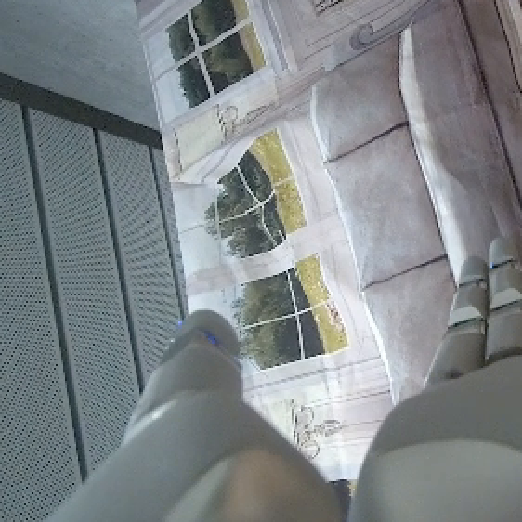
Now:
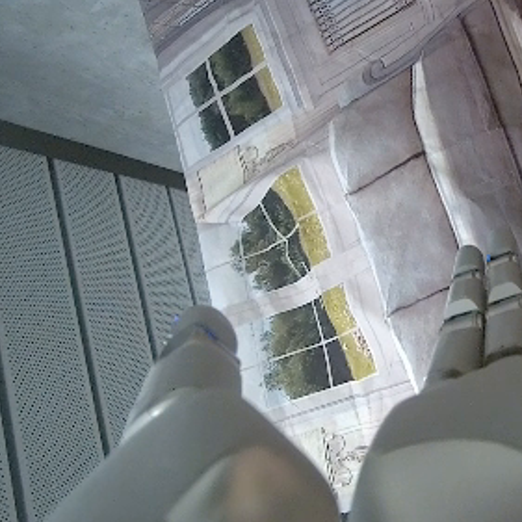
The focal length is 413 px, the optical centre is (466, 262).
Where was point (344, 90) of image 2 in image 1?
[331, 53]
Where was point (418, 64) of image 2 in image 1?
[407, 30]
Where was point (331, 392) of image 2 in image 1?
[302, 364]
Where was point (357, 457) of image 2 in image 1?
[324, 431]
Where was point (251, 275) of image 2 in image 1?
[225, 240]
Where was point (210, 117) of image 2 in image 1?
[190, 73]
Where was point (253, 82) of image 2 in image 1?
[236, 39]
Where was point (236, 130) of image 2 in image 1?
[217, 89]
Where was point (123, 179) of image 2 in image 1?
[103, 135]
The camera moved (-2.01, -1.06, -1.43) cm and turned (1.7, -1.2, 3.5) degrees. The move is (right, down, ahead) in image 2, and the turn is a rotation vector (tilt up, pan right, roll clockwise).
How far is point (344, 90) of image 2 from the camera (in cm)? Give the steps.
Same point in image 1: (331, 53)
Lens distortion: small, but non-square pixels can throw off triangulation
Depth by eye ≈ 75.5 cm
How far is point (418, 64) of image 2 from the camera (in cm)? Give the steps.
Same point in image 1: (407, 30)
Lens distortion: small, but non-square pixels can throw off triangulation
Depth by eye ≈ 65.1 cm
